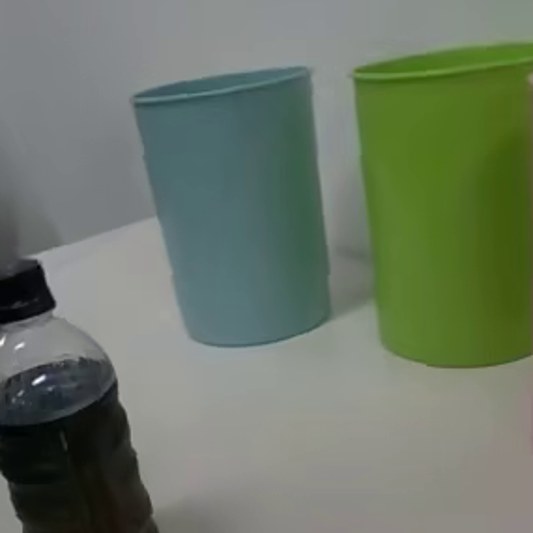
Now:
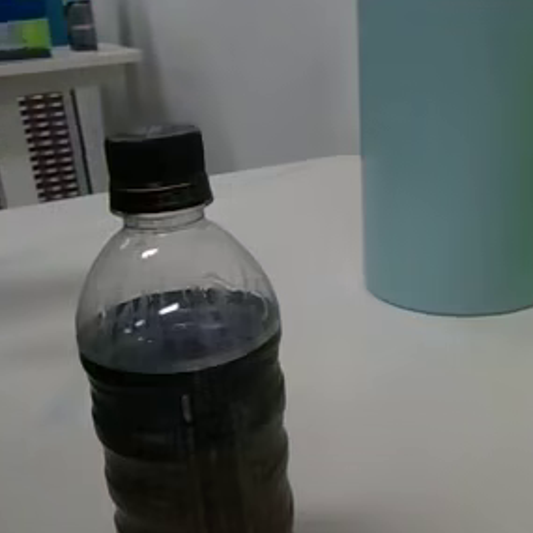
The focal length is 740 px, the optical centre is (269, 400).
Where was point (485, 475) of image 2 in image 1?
[288, 458]
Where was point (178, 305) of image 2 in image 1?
[45, 375]
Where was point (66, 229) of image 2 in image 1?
out of view
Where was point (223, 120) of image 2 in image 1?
[35, 196]
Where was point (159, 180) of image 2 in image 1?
[19, 299]
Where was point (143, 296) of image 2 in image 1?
[21, 373]
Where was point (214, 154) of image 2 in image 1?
[31, 227]
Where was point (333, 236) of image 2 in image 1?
[153, 294]
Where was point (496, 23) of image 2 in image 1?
[240, 126]
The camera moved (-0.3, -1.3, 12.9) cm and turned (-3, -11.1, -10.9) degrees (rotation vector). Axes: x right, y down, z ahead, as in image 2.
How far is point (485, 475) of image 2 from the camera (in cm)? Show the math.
Same point in image 1: (288, 458)
Lens distortion: small
Corrected for the turn = (288, 458) rotated by (3, 11.1, 10.9) degrees = (425, 437)
Parallax in x = 425 - 485 = -60 px
Pixels from centre = 425 - 269 = 156 px
Depth = (focal length * move right - pixels from centre * move ahead) / parallax = (740 * (-0.3) - 156 * 12.9) / (-60) = (-222 - 2012.4) / (-60) = -2234.4 / (-60) = 37.2 cm
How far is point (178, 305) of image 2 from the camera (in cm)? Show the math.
Same point in image 1: (45, 375)
Lens distortion: small
Corrected for the turn = (45, 375) rotated by (3, 11.1, 10.9) degrees = (205, 311)
Parallax in x = 205 - 178 = 27 px
Pixels from centre = 205 - 269 = -64 px
Depth = (focal length * move right - pixels from centre * move ahead) / parallax = (740 * (-0.3) - (-64) * 12.9) / 27 = (-222 - (-825.6)) / 27 = 603.6 / 27 = 22.4 cm
